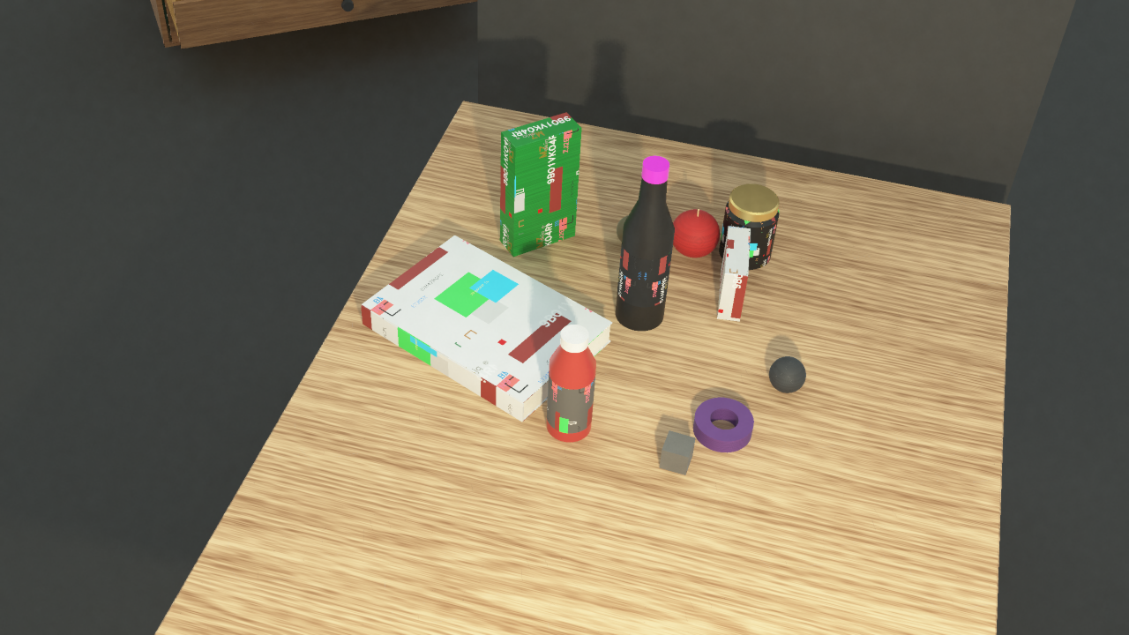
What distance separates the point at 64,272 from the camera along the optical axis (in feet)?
8.47

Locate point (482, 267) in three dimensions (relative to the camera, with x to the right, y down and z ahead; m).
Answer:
(-0.101, -0.062, 1.639)

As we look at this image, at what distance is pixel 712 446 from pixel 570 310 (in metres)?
0.25

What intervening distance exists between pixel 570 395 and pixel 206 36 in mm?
1827

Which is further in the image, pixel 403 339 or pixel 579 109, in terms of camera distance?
pixel 579 109

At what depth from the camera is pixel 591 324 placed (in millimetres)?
1574

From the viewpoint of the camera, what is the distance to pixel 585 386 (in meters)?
1.42

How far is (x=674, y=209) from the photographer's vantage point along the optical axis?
178.9 cm

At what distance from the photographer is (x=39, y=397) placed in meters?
2.34

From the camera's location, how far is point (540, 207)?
1671mm

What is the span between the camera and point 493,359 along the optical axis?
5.001 ft

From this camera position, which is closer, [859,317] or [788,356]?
[788,356]

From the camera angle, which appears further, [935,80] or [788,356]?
[935,80]

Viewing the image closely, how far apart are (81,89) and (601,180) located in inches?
66.83

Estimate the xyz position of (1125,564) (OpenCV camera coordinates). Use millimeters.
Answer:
(921, 406, 2174)

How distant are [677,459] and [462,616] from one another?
295mm

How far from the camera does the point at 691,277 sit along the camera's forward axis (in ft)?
5.55
